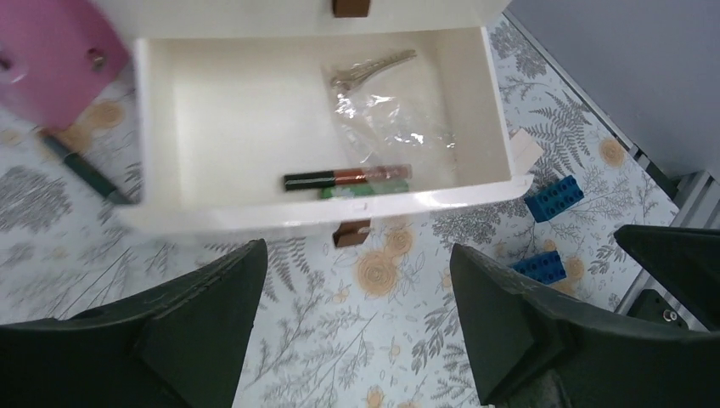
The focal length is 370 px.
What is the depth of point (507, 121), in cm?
45.3
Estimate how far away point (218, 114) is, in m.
0.280
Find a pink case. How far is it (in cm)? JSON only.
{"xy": [64, 53], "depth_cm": 29.1}
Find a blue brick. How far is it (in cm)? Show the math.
Pixel: (561, 195)
Edges: (530, 212), (579, 187)
Span in the image = √((579 − 530)² + (212 − 187)²) = 55 px
Actual span ≈ 6.8 cm
Depth = focal length × actual span ÷ span in the image = 370 × 6.8 ÷ 55 = 45.7 cm
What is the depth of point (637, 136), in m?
0.547
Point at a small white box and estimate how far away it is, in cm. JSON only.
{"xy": [239, 127], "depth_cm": 28.2}
